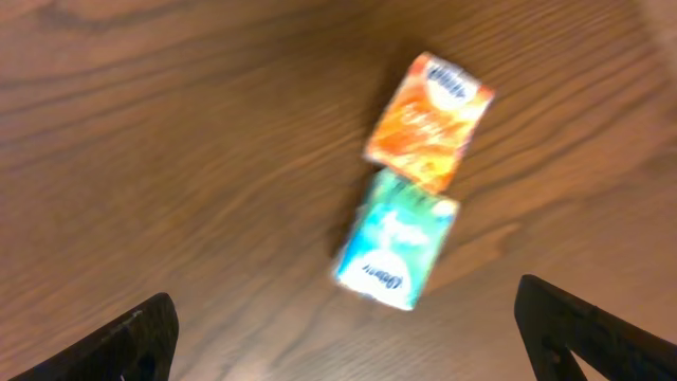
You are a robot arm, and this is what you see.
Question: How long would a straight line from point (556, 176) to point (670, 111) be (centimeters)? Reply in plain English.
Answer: Roughly 9.8 centimetres in a straight line.

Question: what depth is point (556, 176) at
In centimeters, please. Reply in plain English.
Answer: About 24.5 centimetres from the camera.

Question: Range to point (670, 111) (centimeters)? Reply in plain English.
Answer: It's roughly 24.9 centimetres from the lens.

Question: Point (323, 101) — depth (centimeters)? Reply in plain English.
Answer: Somewhere near 23.6 centimetres.

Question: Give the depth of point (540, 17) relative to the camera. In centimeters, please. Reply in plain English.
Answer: The depth is 24.4 centimetres.

